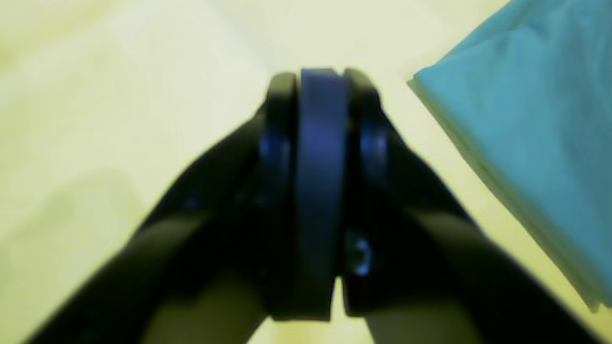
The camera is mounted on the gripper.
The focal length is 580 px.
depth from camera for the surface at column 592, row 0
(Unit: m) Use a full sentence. Seen from the camera, the surface at column 592, row 0 lies at a depth of 0.369 m.
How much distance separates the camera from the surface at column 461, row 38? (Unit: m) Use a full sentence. The surface at column 461, row 38 has a depth from the camera of 0.330 m.
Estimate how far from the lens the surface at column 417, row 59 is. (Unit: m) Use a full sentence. The surface at column 417, row 59 lies at roughly 0.314 m from the camera.
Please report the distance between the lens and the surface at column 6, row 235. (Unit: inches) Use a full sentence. The camera is separated from the surface at column 6, row 235 by 8.8 in.
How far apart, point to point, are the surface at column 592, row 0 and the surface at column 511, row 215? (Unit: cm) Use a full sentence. The actual distance between the surface at column 592, row 0 and the surface at column 511, row 215 is close to 16.8 cm.
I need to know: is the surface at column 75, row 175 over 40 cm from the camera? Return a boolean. False
